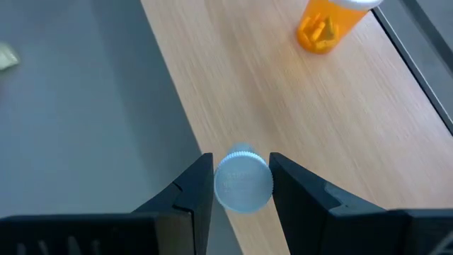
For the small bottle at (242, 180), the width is 27 mm.
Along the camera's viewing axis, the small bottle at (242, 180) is 98 mm out.
